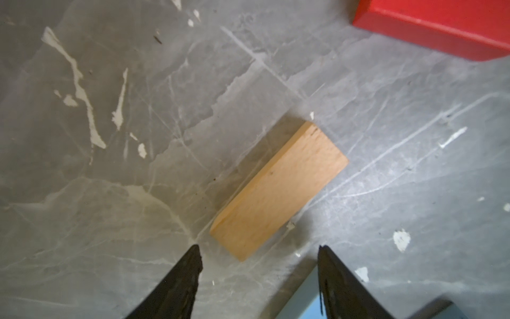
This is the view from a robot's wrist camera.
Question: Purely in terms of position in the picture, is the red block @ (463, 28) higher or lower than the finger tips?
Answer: The red block @ (463, 28) is higher in the picture.

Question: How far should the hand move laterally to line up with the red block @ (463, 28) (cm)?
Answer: Probably 7.8 centimeters to the right.

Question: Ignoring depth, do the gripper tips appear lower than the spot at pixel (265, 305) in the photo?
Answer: No.

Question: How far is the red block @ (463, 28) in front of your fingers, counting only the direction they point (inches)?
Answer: Approx. 0.7 inches.

